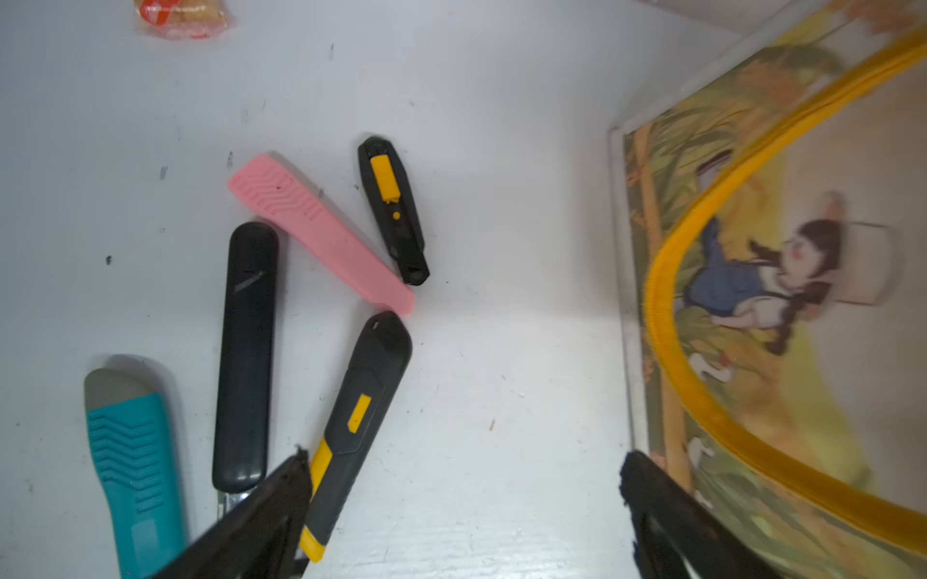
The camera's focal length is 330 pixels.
**Question:** Identify whether the pink cutter at x=268, y=189 is left or right of the gripper in the image.
Options: right | left
**Answer:** left

**Question:** How far does the hand have to reach forward to get level with the pink cutter at x=268, y=189?
Options: 0.072 metres | 0.345 metres | 0.157 metres
**Answer:** 0.157 metres

**Question:** What vertical jog, in the gripper's frame, puts the fingertips in line with the pink cutter at x=268, y=189?
Options: 0.042 metres up | 0.042 metres down
**Answer:** 0.042 metres up

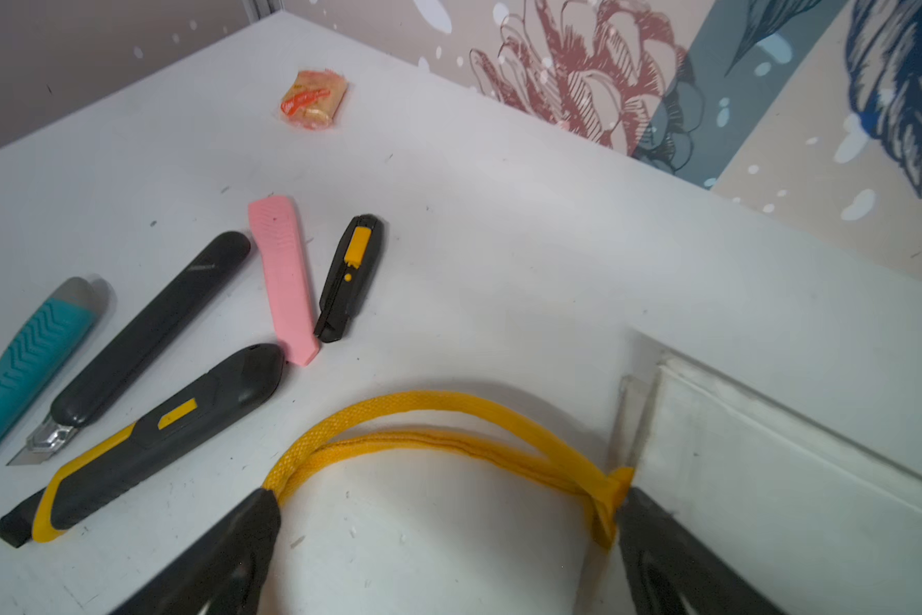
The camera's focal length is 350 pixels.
**Question:** Identify whether the orange snack packet at x=310, y=104 is left or right of the gripper in the image.
Options: right | left
**Answer:** left

**Question:** How far does the hand have to reach forward to get level with the orange snack packet at x=310, y=104?
Options: 0.196 metres | 0.330 metres | 0.116 metres | 0.558 metres
**Answer:** 0.330 metres

**Question:** What vertical jog, in the gripper's frame, puts the fingertips in line with the orange snack packet at x=310, y=104?
Options: 0.102 metres down | 0.102 metres up
**Answer:** 0.102 metres up

